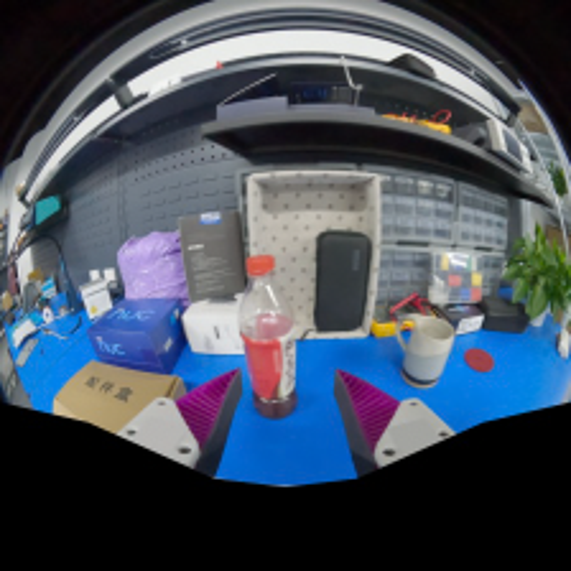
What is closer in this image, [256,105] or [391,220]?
[256,105]

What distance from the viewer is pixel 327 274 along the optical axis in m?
0.43

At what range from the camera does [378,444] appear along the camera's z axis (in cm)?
6.1

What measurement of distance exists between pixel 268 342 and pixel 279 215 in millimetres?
315

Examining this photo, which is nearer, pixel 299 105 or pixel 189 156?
pixel 299 105

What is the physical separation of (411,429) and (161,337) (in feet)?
1.36

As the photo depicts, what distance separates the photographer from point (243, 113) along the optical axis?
1.220 feet

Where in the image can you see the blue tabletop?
(485,383)

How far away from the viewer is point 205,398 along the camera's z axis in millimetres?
101

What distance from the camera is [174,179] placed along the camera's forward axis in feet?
2.00

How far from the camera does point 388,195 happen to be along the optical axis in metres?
0.44

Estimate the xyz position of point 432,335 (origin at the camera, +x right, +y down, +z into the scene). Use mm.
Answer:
(255, 89, 323)

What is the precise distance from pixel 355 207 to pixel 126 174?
833mm

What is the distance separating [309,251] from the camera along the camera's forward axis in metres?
0.49

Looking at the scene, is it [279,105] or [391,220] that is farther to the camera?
[391,220]

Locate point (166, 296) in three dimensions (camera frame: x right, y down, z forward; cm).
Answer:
(-29.5, 3.1, 49.1)

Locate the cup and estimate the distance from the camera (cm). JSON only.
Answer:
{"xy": [426, 347], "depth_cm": 27.8}

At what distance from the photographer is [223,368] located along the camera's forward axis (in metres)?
0.40

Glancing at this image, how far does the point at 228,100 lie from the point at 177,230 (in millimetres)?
452
